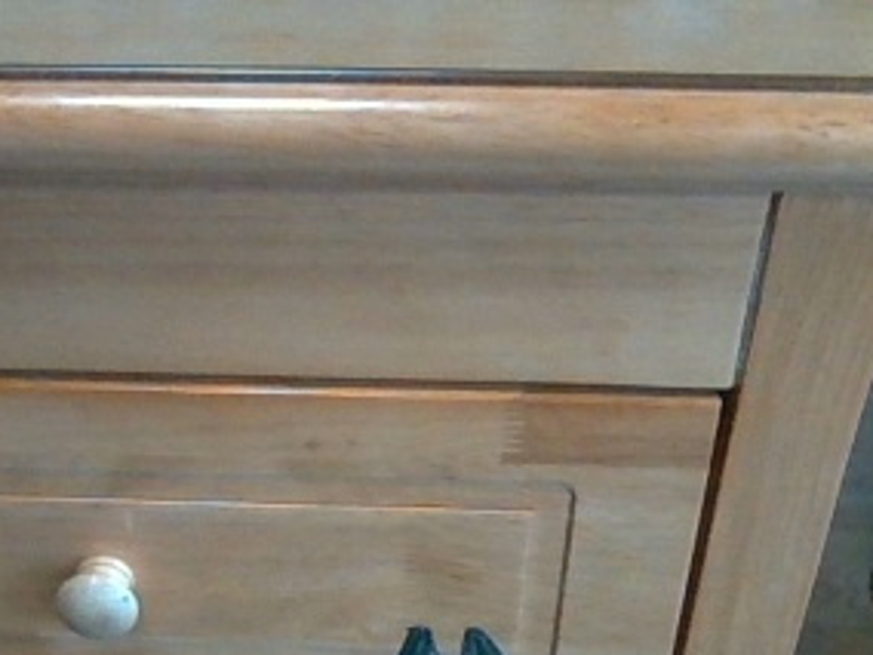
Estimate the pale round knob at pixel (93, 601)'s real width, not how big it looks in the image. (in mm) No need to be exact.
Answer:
24 millimetres
